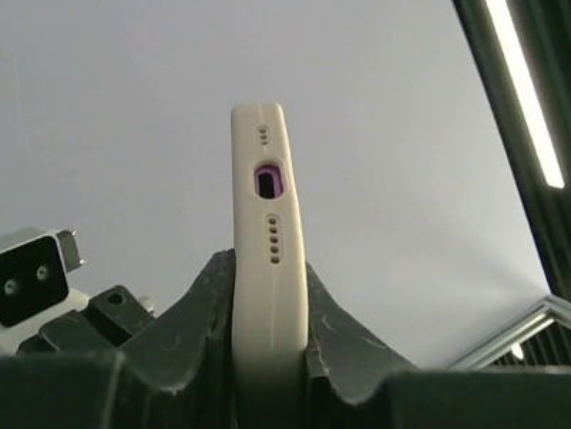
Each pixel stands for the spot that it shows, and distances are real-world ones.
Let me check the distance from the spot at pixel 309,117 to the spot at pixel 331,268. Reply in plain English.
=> Estimated: 24.3 centimetres.
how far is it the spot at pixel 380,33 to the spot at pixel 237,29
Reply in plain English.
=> I get 21.9 centimetres.
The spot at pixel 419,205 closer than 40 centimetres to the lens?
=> No
